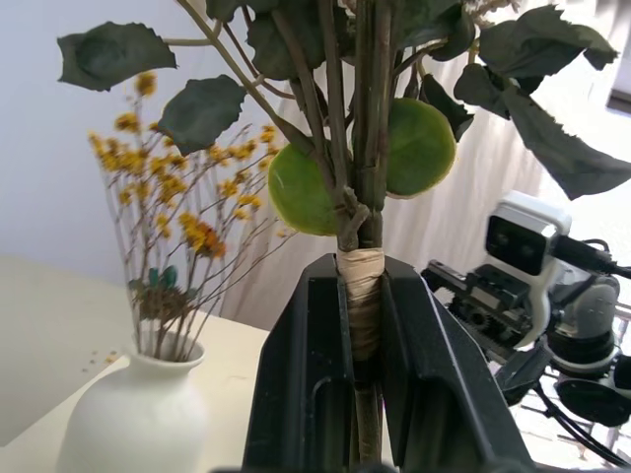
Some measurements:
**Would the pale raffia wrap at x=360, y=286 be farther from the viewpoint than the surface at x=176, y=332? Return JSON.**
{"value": false}

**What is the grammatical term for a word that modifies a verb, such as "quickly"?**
A word that modifies a verb is called an adverb.

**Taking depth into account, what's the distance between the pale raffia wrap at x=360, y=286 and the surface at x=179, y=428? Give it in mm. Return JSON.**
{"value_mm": 203}

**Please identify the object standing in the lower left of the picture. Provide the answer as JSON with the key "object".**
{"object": "white vase"}

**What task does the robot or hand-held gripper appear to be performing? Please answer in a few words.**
Holding or arranging artificial stems

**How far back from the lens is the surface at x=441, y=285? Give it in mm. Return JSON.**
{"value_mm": 273}

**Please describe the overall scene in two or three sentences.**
A dark gripper holds a bundle of stems with green leaves and round green fruit, bound together with a pale wrap. Behind it, dried yellow flowers stand on a light surface near a plain wall and a pale curtain. Black and white robotic equipment with cables is visible on the right.

